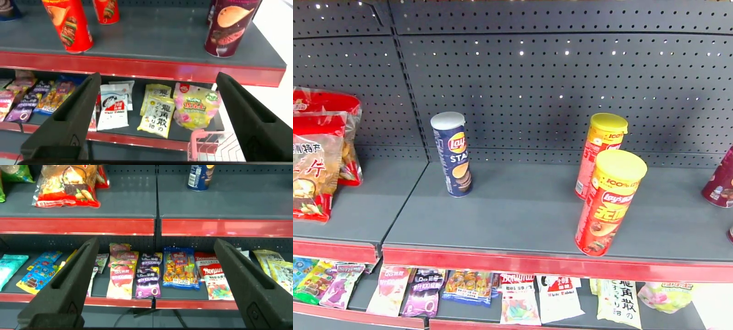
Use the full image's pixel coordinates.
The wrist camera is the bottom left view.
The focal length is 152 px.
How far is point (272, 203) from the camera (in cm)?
39.5
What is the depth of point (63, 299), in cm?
7.5
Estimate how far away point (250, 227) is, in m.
0.353
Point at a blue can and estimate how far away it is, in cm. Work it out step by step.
Location: (199, 176)
Edge pixels: (189, 174), (211, 179)
Span in the image = sqrt((211 - 189)^2 + (179 - 174)^2) = 23 px
True span: about 6.3 cm
Depth = focal length * true span / span in the image = 152 * 6.3 / 23 = 41.6 cm
